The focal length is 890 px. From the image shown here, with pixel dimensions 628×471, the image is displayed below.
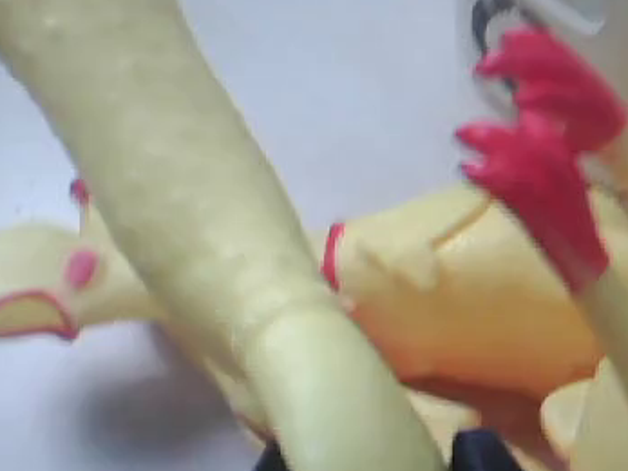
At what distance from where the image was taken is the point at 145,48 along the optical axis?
130mm

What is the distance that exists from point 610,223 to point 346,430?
224 millimetres

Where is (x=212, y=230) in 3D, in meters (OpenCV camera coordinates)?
(-0.013, -0.001, 0.117)

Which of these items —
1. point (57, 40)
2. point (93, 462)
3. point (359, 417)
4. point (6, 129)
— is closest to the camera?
point (359, 417)

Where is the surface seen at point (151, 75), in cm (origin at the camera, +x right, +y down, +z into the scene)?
(-2.3, -2.2, 12.8)

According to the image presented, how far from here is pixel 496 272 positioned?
0.300 meters

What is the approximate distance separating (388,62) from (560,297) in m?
0.204

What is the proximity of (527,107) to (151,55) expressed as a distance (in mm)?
118

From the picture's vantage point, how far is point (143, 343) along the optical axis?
15.62 inches

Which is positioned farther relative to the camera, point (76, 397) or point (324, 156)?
point (324, 156)

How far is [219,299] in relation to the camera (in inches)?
4.47

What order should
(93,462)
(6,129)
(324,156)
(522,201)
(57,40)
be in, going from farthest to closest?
(6,129) → (324,156) → (93,462) → (522,201) → (57,40)

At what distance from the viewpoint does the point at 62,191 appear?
1.488ft

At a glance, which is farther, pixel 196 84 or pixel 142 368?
pixel 142 368

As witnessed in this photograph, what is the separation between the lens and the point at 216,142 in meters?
0.125

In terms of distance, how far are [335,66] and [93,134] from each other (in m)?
0.351

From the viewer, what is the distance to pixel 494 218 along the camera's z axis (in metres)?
0.307

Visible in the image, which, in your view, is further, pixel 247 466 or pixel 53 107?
pixel 247 466

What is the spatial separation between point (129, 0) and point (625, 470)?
19.1 centimetres

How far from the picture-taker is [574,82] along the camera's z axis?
222 mm

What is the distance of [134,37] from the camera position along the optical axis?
0.427 ft

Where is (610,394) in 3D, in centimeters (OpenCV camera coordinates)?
(8.8, 4.7, 25.9)
